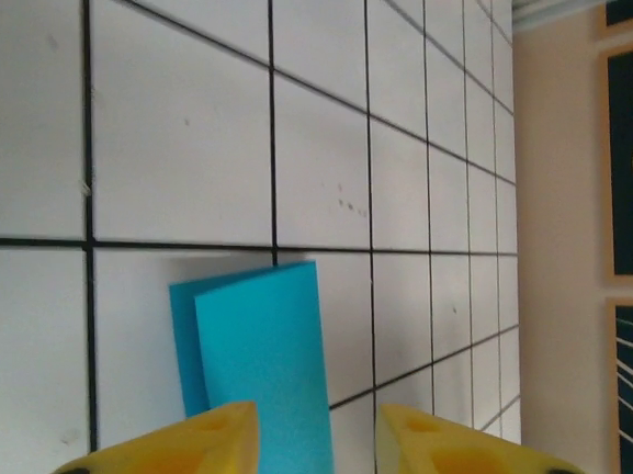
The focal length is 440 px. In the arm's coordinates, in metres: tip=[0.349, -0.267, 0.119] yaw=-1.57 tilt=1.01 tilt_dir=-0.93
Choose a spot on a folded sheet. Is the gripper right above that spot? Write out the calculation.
Folded sheet: pixel (256, 363)
Where the gripper would land: (85, 369)
Gap right in the picture ≈ 0.076 m
Gap up in the picture ≈ -0.006 m
Picture right, in the arm's axes = (cos(yaw), sin(yaw)) = (cos(-1.57), sin(-1.57)) = (0.001, -1.000)
Picture up, in the arm's axes = (-sin(yaw), cos(yaw)) = (1.000, 0.001)
Move = gap right × picture right + gap up × picture up = 0.076 × (0.001, -1.000) + (-0.006) × (1.000, 0.001) = (-0.006, -0.076) m
Target = tip + move = (0.349, -0.267) + (-0.006, -0.076) = (0.343, -0.343) m
Distance to move = √((-0.006)² + (-0.076)²) = 0.076 m
Lined up (within 0.02 m)? 0.076 ≥ 0.02, so no
